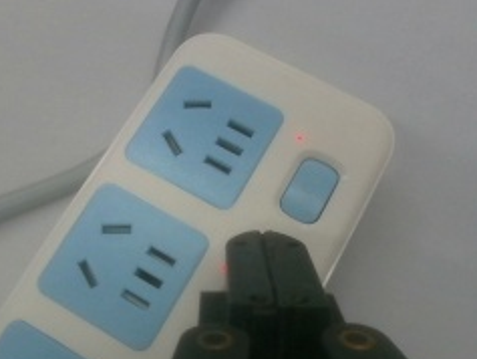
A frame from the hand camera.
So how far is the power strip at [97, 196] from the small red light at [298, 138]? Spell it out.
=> Two inches.
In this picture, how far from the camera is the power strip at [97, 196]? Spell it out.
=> Five inches.
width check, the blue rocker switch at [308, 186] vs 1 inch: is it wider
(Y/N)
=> N.
